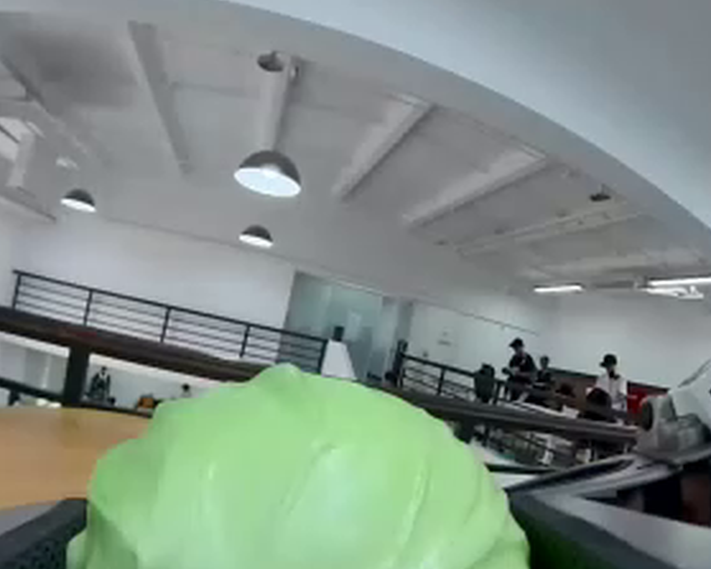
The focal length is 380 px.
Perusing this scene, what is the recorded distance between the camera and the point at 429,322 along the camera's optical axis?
7.597 metres

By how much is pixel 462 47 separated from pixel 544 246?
6224 millimetres

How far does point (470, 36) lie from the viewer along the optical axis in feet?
4.600

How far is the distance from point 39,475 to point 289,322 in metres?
6.558

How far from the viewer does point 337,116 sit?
489.0 cm

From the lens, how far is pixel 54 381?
5303 millimetres

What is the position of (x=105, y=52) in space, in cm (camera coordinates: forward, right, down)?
(342.1, -271.8, -271.5)

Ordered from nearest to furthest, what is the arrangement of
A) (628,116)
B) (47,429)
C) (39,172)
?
1. (47,429)
2. (628,116)
3. (39,172)

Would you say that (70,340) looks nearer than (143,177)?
Yes

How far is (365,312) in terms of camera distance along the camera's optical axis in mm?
7359

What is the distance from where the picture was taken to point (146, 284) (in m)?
6.521

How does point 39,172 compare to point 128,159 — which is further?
point 128,159

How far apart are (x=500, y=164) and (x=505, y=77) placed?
3980 millimetres

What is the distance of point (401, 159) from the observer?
5.728 m

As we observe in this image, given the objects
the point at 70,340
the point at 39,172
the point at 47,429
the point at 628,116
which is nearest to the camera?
the point at 47,429

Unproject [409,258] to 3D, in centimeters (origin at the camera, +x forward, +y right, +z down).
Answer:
(779.2, 108.8, -52.1)

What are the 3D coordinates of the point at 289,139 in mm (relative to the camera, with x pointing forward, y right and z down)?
(5665, -979, -2260)

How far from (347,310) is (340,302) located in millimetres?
208

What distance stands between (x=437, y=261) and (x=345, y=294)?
2.102 m

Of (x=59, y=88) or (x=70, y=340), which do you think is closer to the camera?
(x=70, y=340)

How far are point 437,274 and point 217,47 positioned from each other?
585.4 cm

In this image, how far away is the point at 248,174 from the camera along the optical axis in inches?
114.36

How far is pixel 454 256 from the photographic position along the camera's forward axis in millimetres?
8087
